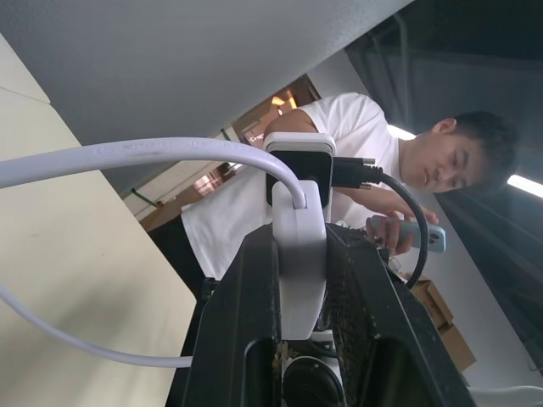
Camera distance of the switch at <299, 255>? Use a full sentence.
Answer:
The camera is separated from the switch at <299, 255> by 0.089 m.
What's the depth of the spot at <260, 264> in this frame? Use a full sentence.
Answer:
Looking through the camera, the spot at <260, 264> is about 0.072 m away.
Kindly provide the distance between the switch at <299, 255> and the spot at <260, 264>. Use a full sentence.
Answer:
Taking depth into account, the switch at <299, 255> and the spot at <260, 264> are 0.019 m apart.
Which lies at a shorter distance from the camera: the spot at <169, 153> or the spot at <517, 158>? Use a full sentence.
Answer:
Between the spot at <517, 158> and the spot at <169, 153>, the nearer to the camera turns out to be the spot at <169, 153>.
Do you think the spot at <269, 281> or the spot at <363, 124> is closer to the camera? Use a full sentence.
Answer:
Of the spot at <269, 281> and the spot at <363, 124>, the one in front from the camera's view is the spot at <269, 281>.
